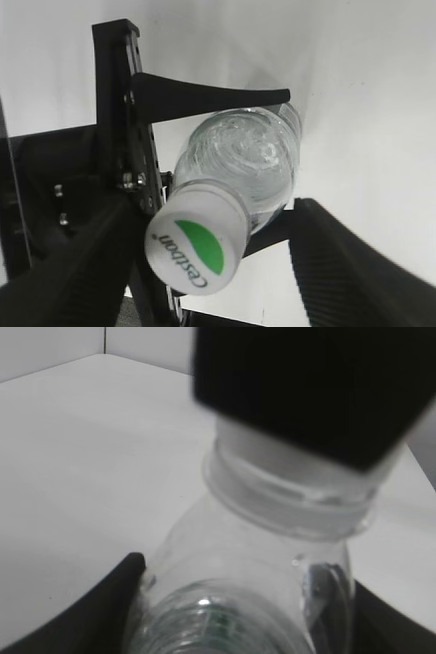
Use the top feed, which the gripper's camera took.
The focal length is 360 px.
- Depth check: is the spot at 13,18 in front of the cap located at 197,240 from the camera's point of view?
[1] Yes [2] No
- 2
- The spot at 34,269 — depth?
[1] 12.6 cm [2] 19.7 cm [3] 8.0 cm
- 3
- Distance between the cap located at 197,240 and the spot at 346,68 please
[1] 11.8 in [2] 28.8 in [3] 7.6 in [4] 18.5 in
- 3
